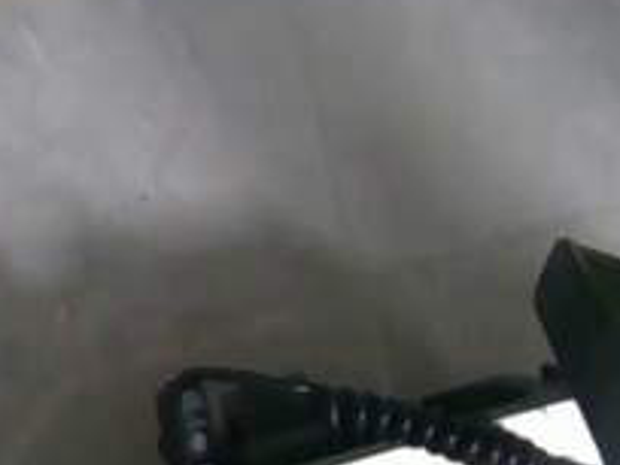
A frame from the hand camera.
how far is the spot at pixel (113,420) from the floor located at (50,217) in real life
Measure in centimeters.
about 14.1 centimeters
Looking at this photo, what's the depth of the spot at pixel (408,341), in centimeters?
about 70.2 centimeters
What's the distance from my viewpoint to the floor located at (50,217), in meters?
about 0.621 meters
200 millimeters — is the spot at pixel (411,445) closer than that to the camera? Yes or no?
no
